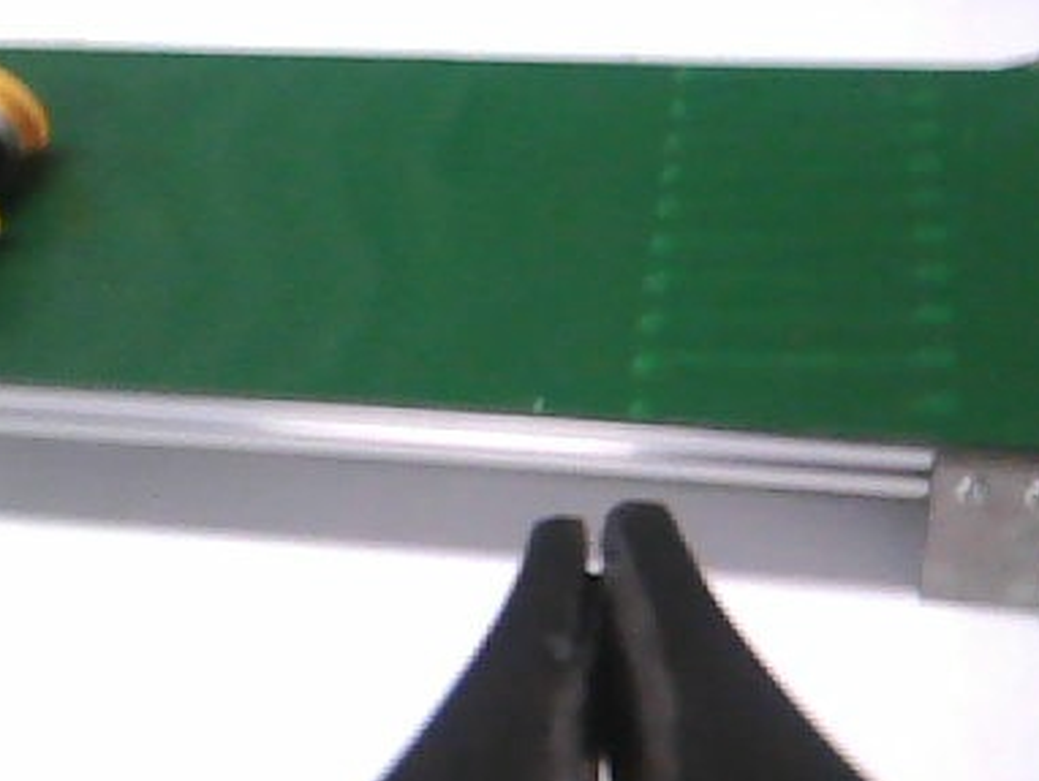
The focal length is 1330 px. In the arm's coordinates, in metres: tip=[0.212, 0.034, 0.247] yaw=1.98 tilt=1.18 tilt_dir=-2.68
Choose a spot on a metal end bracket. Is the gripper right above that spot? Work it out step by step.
Metal end bracket: pixel (1002, 523)
Where the gripper would land: below the picture
Gap right in the picture: about 0.072 m
Gap up in the picture: about 0.124 m
Picture right, in the arm's axes = (cos(yaw), sin(yaw)) = (cos(1.98), sin(1.98)) = (-0.398, 0.917)
Picture up, in the arm's axes = (-sin(yaw), cos(yaw)) = (-0.917, -0.398)
Move = gap right * picture right + gap up * picture up = 0.072 * (-0.398, 0.917) + 0.124 * (-0.917, -0.398) = (-0.142, 0.017) m
Goal = tip + move = (0.212, 0.034) + (-0.142, 0.017) = (0.070, 0.051) m
Distance to move = sqrt((-0.142)^2 + 0.017^2) = 0.143 m
Lined up (within 0.02 m)? 0.143 >= 0.02, so no
